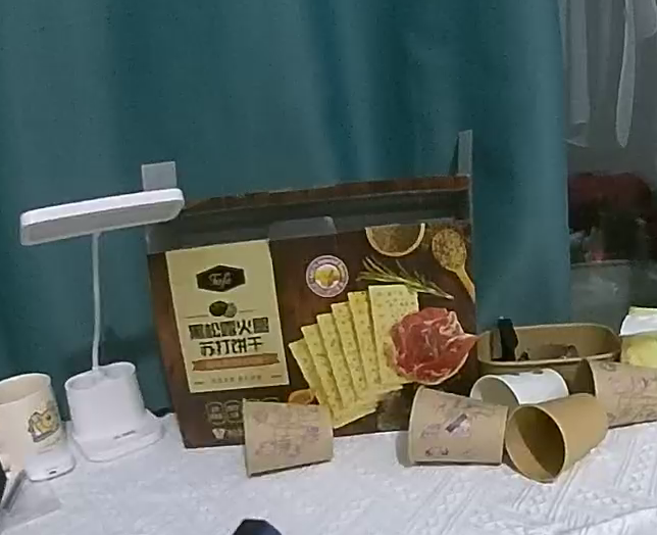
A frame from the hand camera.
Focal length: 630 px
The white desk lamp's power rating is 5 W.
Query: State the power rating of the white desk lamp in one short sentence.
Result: The white desk lamp is rated at 5 W.
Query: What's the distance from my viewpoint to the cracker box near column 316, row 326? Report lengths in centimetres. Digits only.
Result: 63.7
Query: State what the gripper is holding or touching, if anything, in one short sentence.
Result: The gripper does not appear to be holding or touching anything.
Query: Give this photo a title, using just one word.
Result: Tabletop
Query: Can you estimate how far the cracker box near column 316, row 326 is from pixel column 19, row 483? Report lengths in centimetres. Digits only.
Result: 38.9
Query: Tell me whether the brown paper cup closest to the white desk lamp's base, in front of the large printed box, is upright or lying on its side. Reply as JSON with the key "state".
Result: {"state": "lying on its side"}
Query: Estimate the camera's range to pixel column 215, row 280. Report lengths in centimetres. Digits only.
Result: 63.6
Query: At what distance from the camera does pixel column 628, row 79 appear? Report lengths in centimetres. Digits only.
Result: 111.4
